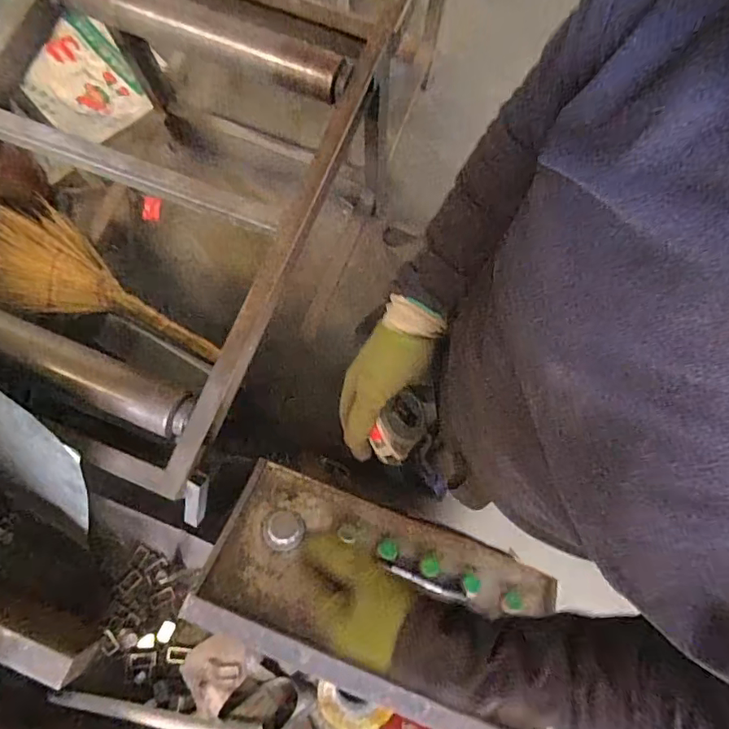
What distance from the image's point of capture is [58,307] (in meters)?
1.321

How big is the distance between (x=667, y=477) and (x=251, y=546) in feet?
1.953

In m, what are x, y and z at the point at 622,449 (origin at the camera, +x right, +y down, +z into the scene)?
(0.126, 0.041, 0.250)

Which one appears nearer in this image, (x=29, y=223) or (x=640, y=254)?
(x=640, y=254)

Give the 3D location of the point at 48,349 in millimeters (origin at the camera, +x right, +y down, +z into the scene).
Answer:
(-504, -24, 822)

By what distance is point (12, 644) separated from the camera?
0.736 meters

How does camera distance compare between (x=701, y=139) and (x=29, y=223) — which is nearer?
(x=701, y=139)

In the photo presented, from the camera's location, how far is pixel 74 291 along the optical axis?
4.368 ft

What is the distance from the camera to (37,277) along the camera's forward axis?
1313mm

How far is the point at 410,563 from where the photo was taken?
0.718m

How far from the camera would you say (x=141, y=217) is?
1485mm

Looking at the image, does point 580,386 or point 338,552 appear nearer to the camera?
point 580,386

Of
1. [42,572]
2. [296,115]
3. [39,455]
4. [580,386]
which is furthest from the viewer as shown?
[296,115]

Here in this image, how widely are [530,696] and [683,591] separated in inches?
7.07

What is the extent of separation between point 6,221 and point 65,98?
52.7 centimetres

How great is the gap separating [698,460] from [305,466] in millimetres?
899

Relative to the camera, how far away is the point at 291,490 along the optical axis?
2.508ft

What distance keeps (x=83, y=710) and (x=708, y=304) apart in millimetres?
1009

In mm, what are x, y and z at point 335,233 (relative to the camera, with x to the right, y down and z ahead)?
(-79, -356, 1403)

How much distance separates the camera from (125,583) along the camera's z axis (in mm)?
910

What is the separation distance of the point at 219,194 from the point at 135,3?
16.56 inches

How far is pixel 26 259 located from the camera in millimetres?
1316

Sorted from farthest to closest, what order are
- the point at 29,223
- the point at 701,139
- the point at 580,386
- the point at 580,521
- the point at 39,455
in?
the point at 29,223 > the point at 39,455 > the point at 580,521 > the point at 580,386 > the point at 701,139
